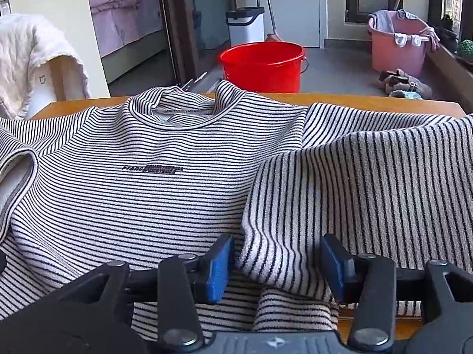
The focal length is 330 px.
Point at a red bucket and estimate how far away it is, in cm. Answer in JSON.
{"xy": [264, 65], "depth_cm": 109.8}
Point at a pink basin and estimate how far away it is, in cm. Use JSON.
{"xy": [396, 58], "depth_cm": 171.3}
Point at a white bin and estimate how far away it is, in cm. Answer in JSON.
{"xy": [246, 26], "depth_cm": 183.0}
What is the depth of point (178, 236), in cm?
18.9
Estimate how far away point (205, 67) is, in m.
1.93
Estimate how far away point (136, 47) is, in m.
2.04
